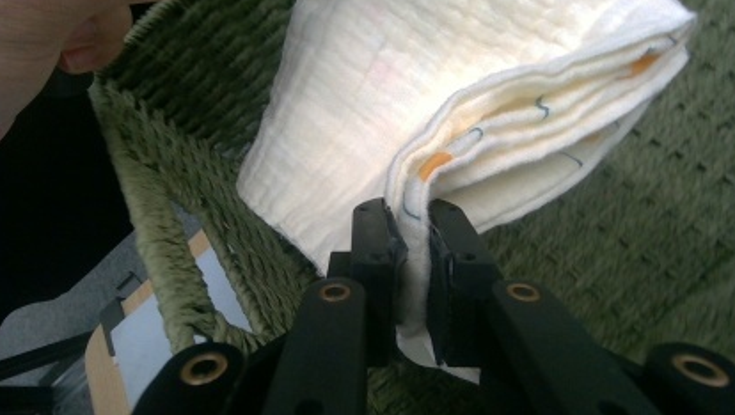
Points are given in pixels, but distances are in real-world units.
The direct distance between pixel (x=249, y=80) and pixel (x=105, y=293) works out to 132.1 cm.
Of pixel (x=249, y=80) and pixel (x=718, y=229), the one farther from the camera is pixel (x=249, y=80).
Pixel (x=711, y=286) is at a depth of 15.1 cm.
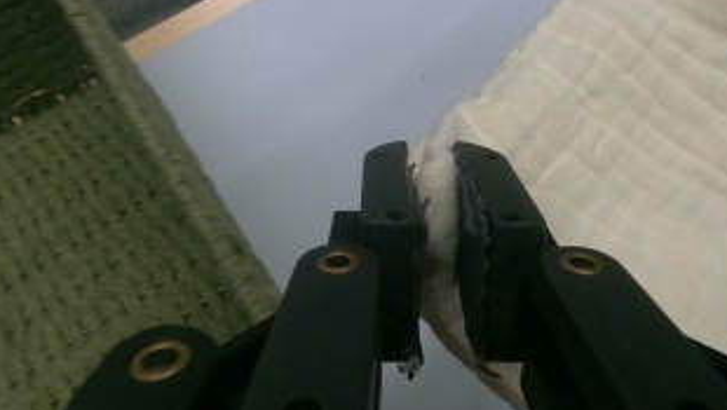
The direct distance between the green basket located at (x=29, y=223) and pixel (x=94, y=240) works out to 4.3 cm.
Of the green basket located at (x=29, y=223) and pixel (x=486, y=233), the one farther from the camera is the green basket located at (x=29, y=223).
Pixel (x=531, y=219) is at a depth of 8.2 cm.
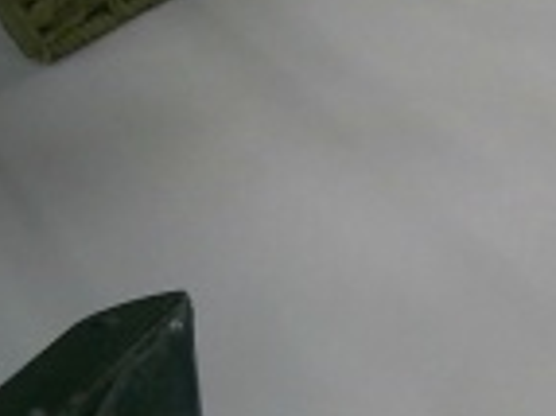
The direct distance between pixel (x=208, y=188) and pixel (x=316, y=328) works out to 6.3 cm.
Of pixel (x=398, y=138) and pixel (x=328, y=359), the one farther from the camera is pixel (x=398, y=138).
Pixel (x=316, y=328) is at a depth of 22.2 cm.
